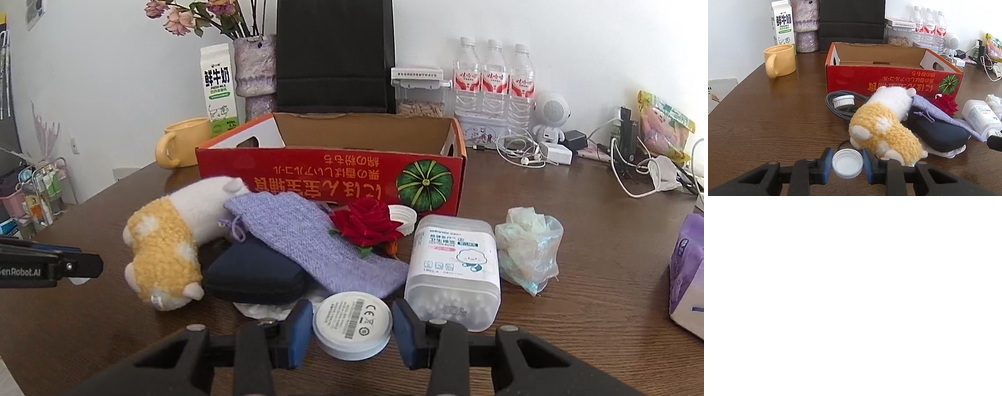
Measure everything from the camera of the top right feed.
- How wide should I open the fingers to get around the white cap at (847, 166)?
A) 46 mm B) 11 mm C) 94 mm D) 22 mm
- D
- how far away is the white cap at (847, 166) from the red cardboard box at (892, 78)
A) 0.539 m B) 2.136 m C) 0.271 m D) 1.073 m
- C
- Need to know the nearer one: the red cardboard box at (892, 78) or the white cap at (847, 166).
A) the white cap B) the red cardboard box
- A
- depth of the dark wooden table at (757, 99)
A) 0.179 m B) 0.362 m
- B
